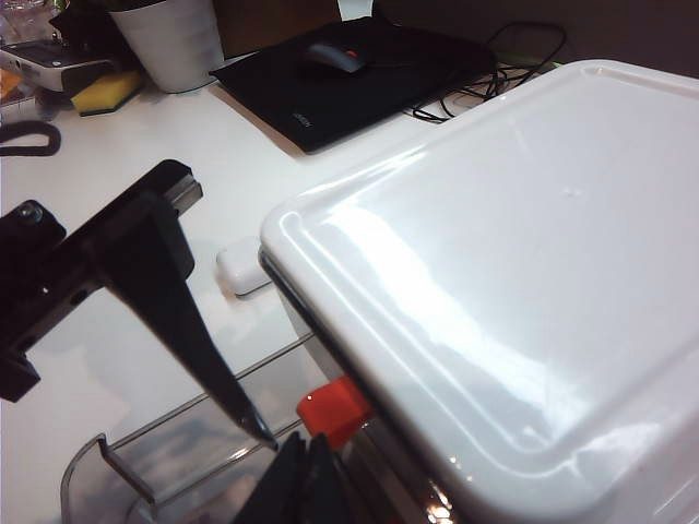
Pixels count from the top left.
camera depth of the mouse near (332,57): 661 millimetres
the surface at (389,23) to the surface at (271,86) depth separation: 106 millimetres
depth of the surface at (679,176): 152 millimetres
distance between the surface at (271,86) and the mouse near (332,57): 95 millimetres
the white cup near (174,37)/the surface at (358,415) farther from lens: the white cup near (174,37)
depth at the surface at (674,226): 136 millimetres
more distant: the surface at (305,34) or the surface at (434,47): the surface at (305,34)
